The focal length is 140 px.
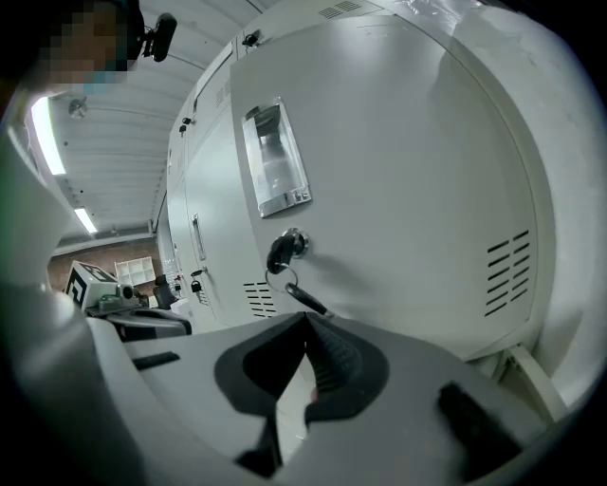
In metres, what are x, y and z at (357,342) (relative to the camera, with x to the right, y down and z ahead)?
(0.026, 0.051, 0.061)

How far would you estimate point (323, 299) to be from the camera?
138mm

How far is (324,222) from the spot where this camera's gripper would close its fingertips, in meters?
0.078

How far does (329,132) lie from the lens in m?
0.115

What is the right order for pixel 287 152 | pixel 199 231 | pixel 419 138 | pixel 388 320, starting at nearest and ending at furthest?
pixel 419 138
pixel 388 320
pixel 287 152
pixel 199 231

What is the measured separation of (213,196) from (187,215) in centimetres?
18.3

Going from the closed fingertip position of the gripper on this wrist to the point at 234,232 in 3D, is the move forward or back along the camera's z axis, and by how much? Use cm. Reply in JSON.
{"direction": "forward", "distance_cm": 10.8}

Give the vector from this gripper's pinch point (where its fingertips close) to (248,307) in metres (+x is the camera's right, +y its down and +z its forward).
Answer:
(-0.091, 0.060, 0.119)

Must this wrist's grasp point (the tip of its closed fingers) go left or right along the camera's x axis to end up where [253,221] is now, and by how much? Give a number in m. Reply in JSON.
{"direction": "left", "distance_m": 0.060}

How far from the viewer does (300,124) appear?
0.418 feet

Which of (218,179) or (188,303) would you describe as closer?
(218,179)

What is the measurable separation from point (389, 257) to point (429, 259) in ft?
0.107

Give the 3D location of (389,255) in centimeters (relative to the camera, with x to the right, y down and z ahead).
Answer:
(6.8, 1.2, 10.6)

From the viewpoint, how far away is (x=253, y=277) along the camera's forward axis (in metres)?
0.206

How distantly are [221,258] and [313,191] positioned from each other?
0.713 ft

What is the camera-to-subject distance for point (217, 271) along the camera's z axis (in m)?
0.261

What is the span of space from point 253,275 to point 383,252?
0.177 meters

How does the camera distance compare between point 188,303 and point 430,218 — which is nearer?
point 430,218

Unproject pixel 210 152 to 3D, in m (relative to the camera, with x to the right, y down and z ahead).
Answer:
(-0.199, -0.186, 0.237)

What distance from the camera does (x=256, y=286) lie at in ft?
0.676

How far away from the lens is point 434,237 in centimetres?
8.8

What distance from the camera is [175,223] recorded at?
15.96 inches

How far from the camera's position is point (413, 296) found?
0.099 m

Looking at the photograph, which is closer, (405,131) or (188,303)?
(405,131)

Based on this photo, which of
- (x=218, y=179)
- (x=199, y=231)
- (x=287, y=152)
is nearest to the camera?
(x=287, y=152)

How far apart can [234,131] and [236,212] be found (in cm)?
14.0

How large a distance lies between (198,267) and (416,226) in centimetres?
44.0
